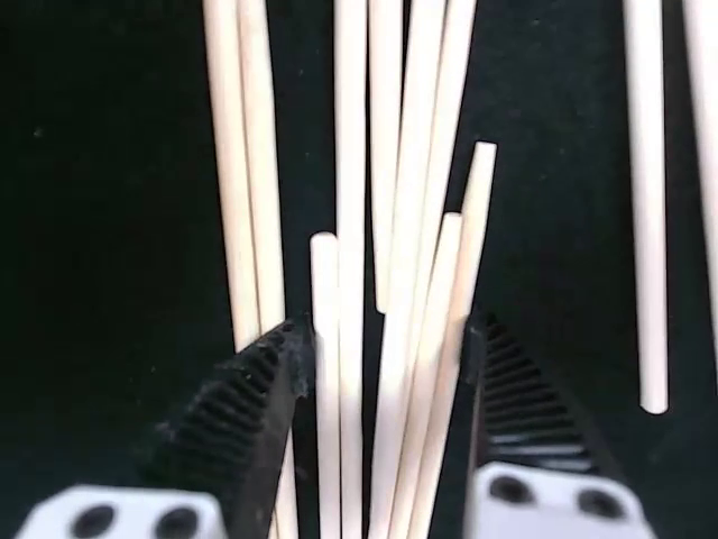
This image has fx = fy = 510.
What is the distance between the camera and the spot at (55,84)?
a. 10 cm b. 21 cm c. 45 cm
a
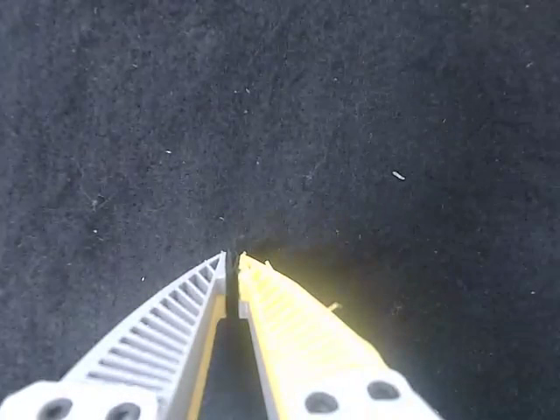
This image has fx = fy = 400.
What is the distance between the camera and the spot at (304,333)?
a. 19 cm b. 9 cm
b
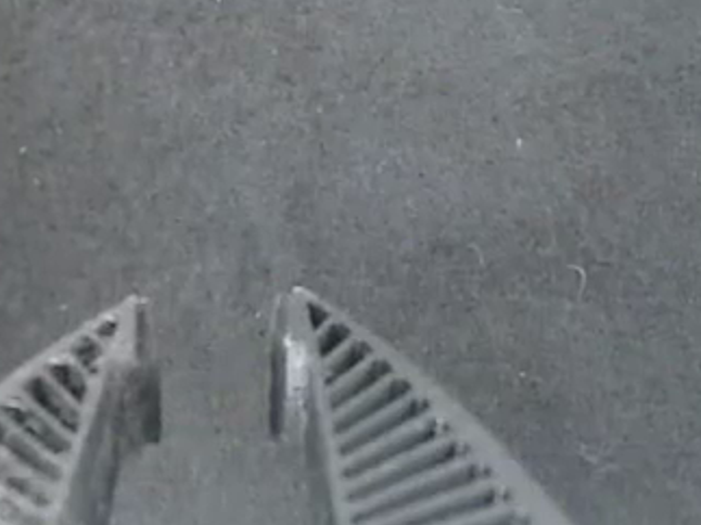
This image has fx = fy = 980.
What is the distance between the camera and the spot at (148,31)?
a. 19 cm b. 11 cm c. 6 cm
a
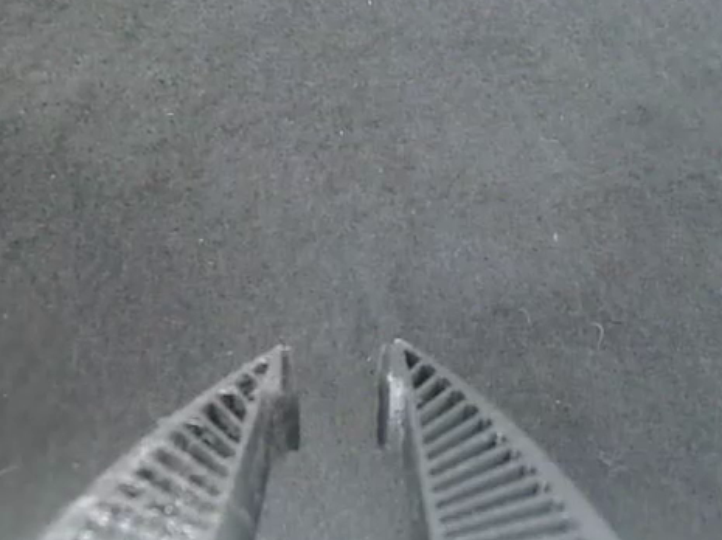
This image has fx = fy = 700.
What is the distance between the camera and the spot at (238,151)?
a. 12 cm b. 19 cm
b
